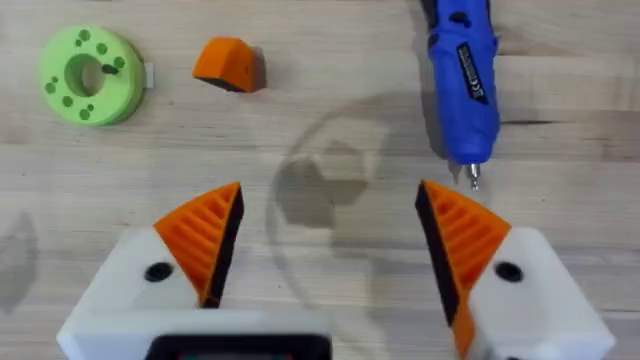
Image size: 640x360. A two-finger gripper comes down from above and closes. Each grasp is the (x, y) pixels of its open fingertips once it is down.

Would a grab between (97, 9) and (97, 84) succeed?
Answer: Yes

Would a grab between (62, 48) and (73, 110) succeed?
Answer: No

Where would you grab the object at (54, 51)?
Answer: [[98, 76], [107, 18]]

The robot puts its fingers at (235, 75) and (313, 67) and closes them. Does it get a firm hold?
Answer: No

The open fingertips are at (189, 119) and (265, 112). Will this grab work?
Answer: No

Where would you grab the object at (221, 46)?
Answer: [[183, 67], [260, 60]]

